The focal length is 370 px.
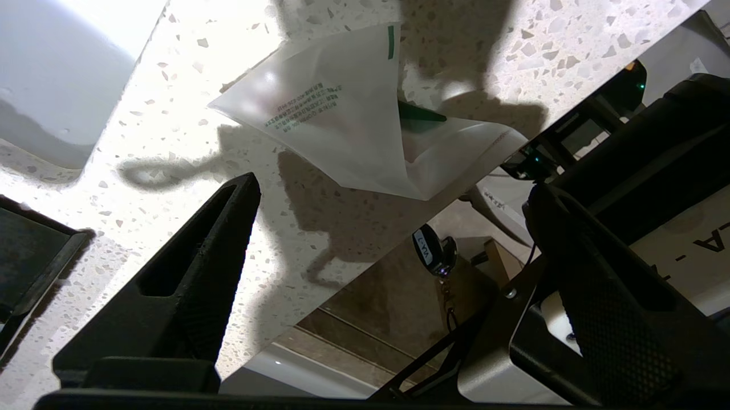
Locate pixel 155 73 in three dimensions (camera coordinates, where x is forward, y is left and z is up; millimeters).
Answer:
(132, 75, 49)

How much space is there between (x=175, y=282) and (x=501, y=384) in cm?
26.1

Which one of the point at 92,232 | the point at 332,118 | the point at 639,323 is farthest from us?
the point at 92,232

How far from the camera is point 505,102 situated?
13.7 centimetres

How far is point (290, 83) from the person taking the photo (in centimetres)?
11.4

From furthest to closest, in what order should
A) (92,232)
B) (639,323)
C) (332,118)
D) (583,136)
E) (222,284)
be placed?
(583,136) > (92,232) > (332,118) > (222,284) > (639,323)

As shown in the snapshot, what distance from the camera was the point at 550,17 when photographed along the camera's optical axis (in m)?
0.120

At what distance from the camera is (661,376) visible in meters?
0.067

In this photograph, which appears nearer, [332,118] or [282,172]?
[332,118]

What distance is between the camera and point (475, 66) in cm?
13.0

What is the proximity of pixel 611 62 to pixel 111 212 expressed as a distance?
213 mm

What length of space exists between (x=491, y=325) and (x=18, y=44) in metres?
0.342

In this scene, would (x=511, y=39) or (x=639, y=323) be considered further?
(x=511, y=39)

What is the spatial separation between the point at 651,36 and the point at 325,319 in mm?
695

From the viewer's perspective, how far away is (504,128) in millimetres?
118

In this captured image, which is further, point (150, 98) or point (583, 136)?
point (583, 136)

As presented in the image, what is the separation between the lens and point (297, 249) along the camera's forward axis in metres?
0.184

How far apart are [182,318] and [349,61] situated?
3.37 inches

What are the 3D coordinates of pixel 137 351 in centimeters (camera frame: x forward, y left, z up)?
(6.5, 4.0, -2.5)

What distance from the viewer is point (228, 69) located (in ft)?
0.432

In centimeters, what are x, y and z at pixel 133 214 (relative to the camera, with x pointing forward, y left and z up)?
(17.1, 10.7, -0.2)

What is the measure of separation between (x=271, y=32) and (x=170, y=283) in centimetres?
8.8

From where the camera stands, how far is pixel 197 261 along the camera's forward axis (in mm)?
85
